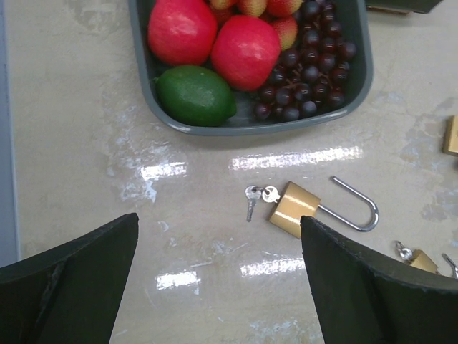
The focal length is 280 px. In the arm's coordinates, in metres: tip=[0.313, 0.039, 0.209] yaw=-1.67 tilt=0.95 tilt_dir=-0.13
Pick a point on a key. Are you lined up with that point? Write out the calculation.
Key: at (253, 193)
Going straight down, the gripper lands at: (216, 210)
Offset right in the picture ~ 0.045 m
Offset up in the picture ~ 0.022 m
Picture right, in the arm's axes = (cos(yaw), sin(yaw)) = (cos(-1.67), sin(-1.67)) = (-0.099, -0.995)
Picture up, in the arm's axes = (-sin(yaw), cos(yaw)) = (0.995, -0.099)
Move = offset right * picture right + offset up * picture up = 0.045 * (-0.099, -0.995) + 0.022 * (0.995, -0.099) = (0.017, -0.047) m
Goal = tip + move = (0.313, 0.039) + (0.017, -0.047) = (0.330, -0.008) m
Distance to move = sqrt(0.017**2 + (-0.047)**2) = 0.050 m
Lined up (within 0.02 m)? 0.050 >= 0.02, so no
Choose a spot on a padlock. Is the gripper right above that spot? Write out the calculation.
Padlock: at (298, 203)
Going straight down, the gripper lands at: (216, 210)
Offset right in the picture ~ 0.097 m
Offset up in the picture ~ 0.009 m
Picture right, in the arm's axes = (cos(yaw), sin(yaw)) = (cos(-1.67), sin(-1.67)) = (-0.099, -0.995)
Picture up, in the arm's axes = (-sin(yaw), cos(yaw)) = (0.995, -0.099)
Move = offset right * picture right + offset up * picture up = 0.097 * (-0.099, -0.995) + 0.009 * (0.995, -0.099) = (-0.001, -0.097) m
Goal = tip + move = (0.313, 0.039) + (-0.001, -0.097) = (0.312, -0.058) m
Distance to move = sqrt((-0.001)**2 + (-0.097)**2) = 0.097 m
Lined up (within 0.02 m)? 0.097 >= 0.02, so no
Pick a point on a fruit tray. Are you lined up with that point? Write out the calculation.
Fruit tray: at (352, 16)
Going straight down, the gripper lands at: (216, 210)
Offset right in the picture ~ 0.154 m
Offset up in the picture ~ 0.224 m
Picture right, in the arm's axes = (cos(yaw), sin(yaw)) = (cos(-1.67), sin(-1.67)) = (-0.099, -0.995)
Picture up, in the arm's axes = (-sin(yaw), cos(yaw)) = (0.995, -0.099)
Move = offset right * picture right + offset up * picture up = 0.154 * (-0.099, -0.995) + 0.224 * (0.995, -0.099) = (0.208, -0.175) m
Goal = tip + move = (0.313, 0.039) + (0.208, -0.175) = (0.521, -0.136) m
Distance to move = sqrt(0.208**2 + (-0.175)**2) = 0.272 m
Lined up (within 0.02 m)? 0.272 >= 0.02, so no
